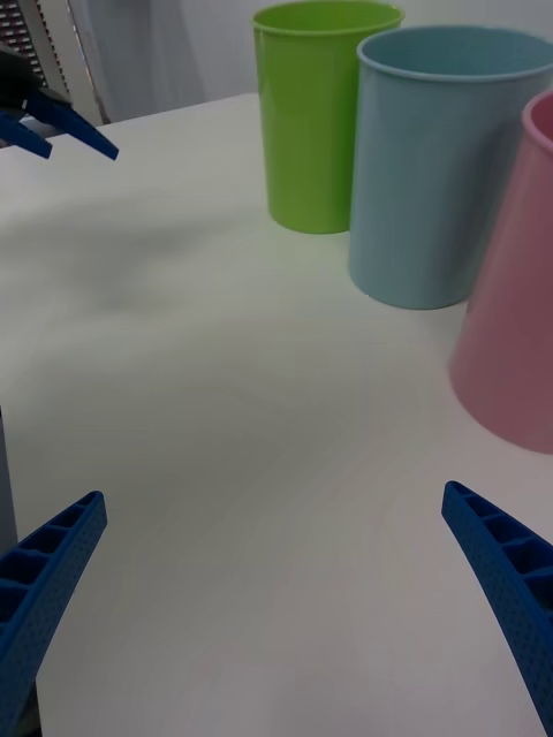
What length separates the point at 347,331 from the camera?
47.1 cm

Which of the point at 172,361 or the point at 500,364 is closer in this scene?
the point at 500,364

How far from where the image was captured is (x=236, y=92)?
112.7 cm

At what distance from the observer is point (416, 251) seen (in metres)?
0.437

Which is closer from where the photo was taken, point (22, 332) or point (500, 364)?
point (500, 364)

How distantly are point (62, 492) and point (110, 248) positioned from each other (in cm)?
35.1

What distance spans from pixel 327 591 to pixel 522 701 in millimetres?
125

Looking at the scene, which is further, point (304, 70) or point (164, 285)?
point (164, 285)

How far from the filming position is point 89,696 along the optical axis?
10.77 inches

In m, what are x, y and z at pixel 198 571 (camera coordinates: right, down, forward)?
(-0.051, 0.141, 0.319)

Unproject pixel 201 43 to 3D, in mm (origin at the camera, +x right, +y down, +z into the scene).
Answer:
(-190, -890, 1208)

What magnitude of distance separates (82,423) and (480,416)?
349 mm

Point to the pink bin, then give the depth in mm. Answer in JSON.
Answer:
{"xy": [515, 288], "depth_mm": 301}

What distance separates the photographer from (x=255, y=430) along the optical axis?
1.299 ft

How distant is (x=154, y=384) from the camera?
0.436 meters

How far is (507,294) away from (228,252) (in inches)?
14.00

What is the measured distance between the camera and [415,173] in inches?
15.06

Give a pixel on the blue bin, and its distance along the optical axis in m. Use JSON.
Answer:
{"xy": [439, 161], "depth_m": 0.369}

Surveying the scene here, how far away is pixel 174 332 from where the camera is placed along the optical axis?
0.482 m
